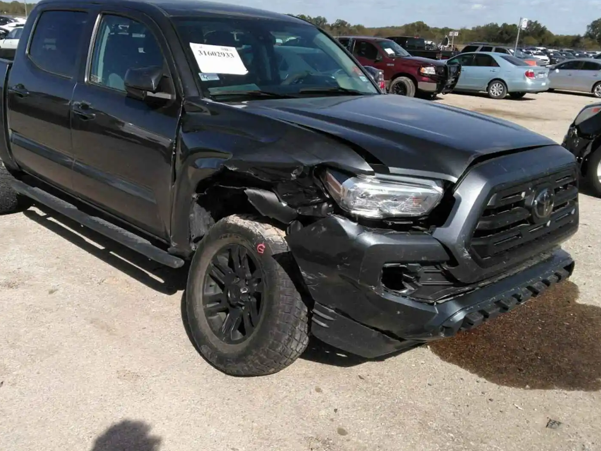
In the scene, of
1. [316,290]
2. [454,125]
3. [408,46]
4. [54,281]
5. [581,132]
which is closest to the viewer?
[316,290]

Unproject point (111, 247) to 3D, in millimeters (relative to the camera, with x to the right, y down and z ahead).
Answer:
(-1611, 186, 4939)

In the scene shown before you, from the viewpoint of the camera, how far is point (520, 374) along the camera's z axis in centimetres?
346

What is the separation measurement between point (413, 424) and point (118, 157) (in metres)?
2.37

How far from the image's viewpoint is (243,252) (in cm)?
304

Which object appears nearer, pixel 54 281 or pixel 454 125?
pixel 454 125

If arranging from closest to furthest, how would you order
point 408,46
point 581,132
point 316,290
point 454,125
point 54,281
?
point 316,290, point 454,125, point 54,281, point 581,132, point 408,46

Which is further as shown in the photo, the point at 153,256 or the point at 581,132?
the point at 581,132

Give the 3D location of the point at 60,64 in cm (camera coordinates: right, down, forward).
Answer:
(-181, -121, 430)

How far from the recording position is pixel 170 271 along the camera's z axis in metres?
4.54

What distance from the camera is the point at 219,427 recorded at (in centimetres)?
284

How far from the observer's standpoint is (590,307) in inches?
172

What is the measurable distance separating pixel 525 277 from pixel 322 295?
1.13m

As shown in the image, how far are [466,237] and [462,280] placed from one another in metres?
0.20

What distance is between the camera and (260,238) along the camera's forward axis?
2885 millimetres

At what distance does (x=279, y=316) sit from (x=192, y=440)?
699 millimetres

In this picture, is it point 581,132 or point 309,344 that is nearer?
point 309,344

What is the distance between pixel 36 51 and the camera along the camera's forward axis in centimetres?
460

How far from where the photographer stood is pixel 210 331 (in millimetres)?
3254

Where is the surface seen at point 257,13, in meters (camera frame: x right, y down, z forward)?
(-0.32, -1.56, 4.29)

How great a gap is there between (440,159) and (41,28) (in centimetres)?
358

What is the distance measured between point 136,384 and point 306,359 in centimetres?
97

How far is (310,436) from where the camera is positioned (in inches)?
112
